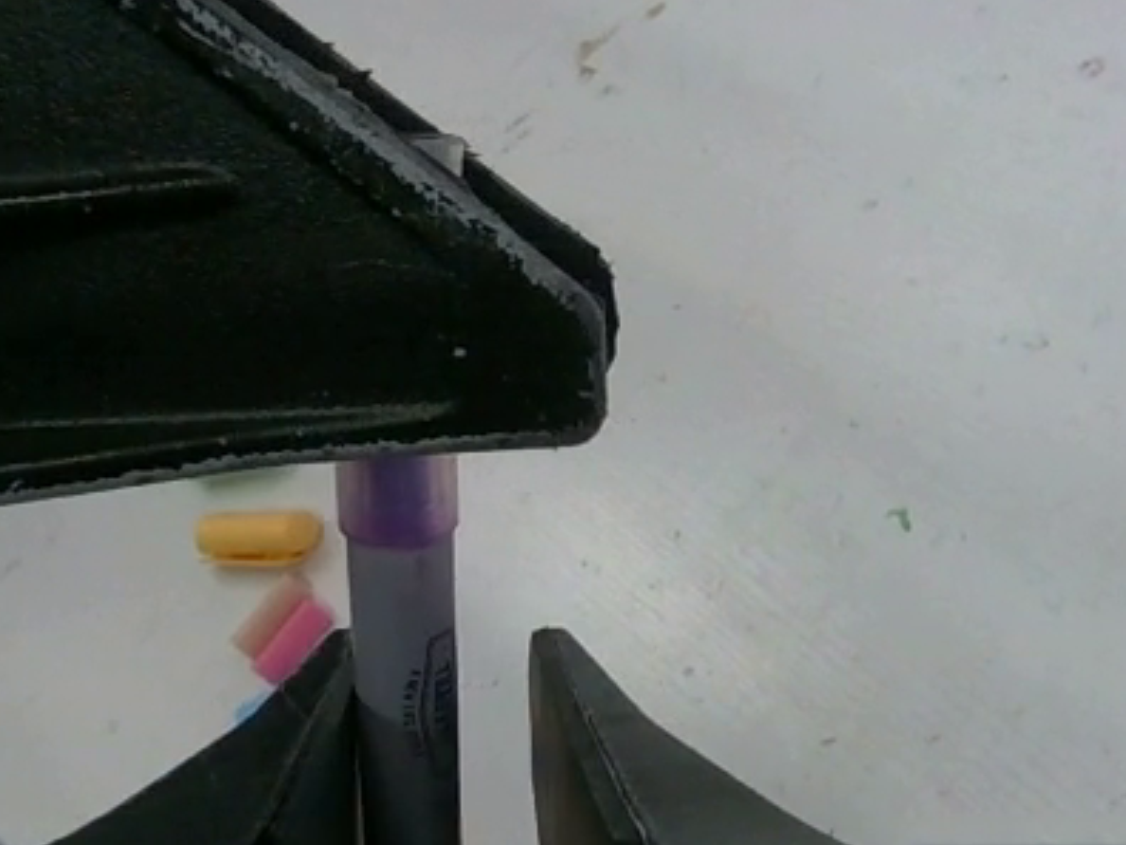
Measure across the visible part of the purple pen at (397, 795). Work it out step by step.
Physical size ≈ 1.0 cm
Endpoints: (362, 796), (459, 794)
Size in pixels = √((459 - 362)² + (796 - 794)²) = 97 px
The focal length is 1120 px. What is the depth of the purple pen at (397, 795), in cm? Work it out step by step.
Depth = focal length × physical size / size in pixels = 1120 × 1.0 / 97 = 11.5 cm
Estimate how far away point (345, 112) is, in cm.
8.5
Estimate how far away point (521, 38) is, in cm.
47.2
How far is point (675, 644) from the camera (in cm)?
33.7
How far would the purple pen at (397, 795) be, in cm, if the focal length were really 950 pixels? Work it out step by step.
Depth = focal length × physical size / size in pixels = 950 × 1.0 / 97 = 9.8 cm
